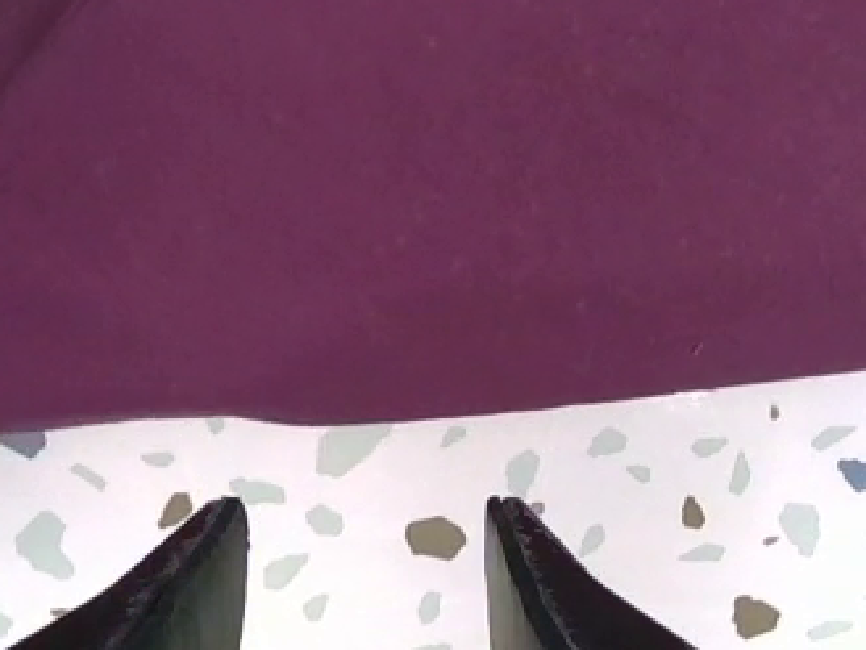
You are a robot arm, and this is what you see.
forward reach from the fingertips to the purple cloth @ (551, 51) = 154 millimetres
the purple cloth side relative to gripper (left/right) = right
